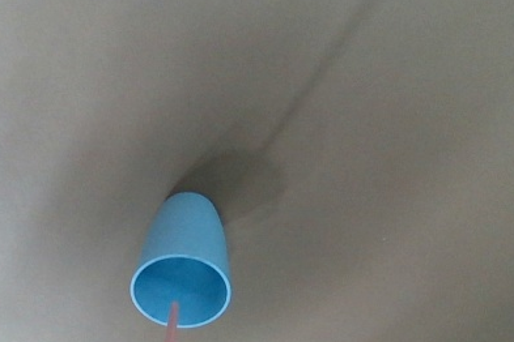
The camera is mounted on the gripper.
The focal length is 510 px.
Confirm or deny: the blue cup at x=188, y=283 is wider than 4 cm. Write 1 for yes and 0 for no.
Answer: 1
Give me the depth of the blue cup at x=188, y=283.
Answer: 17.1 in
